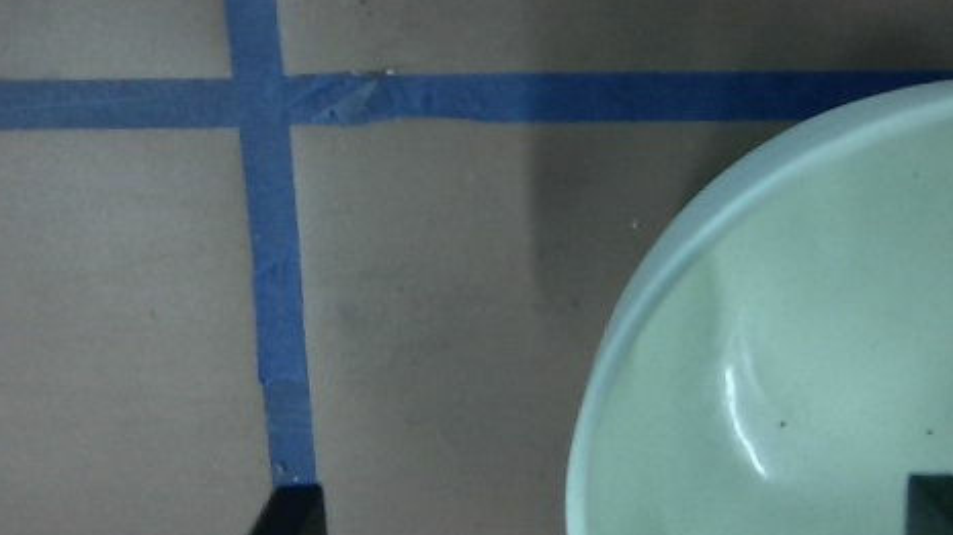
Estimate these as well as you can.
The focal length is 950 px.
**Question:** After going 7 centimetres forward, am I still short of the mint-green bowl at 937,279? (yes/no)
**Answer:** No

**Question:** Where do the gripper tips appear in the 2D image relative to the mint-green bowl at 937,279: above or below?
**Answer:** Below

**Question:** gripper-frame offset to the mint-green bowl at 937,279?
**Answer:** Right 6.9 centimetres / up 2.9 centimetres / forward 3.7 centimetres

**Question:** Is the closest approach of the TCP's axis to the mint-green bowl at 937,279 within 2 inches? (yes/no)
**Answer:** No

